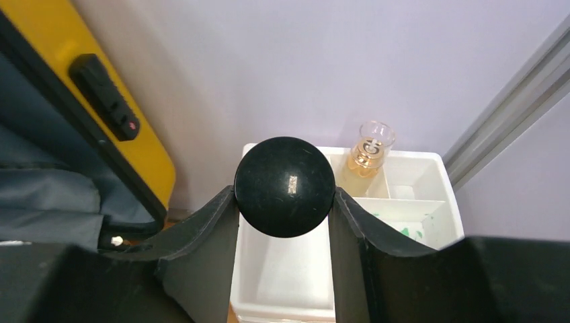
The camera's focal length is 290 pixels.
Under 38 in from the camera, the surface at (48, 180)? Yes.
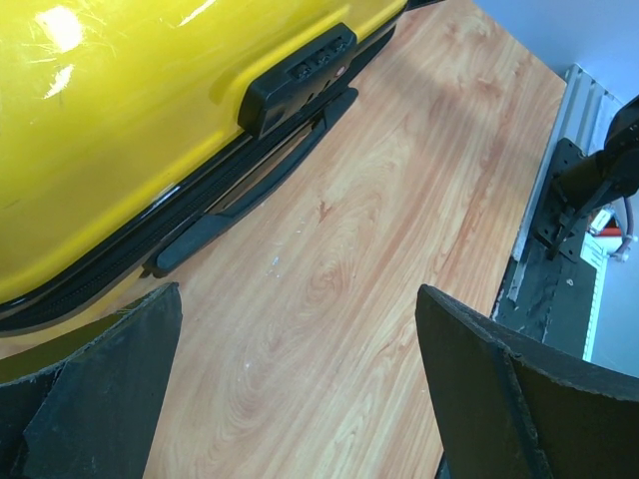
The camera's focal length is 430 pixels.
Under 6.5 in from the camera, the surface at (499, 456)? Yes.
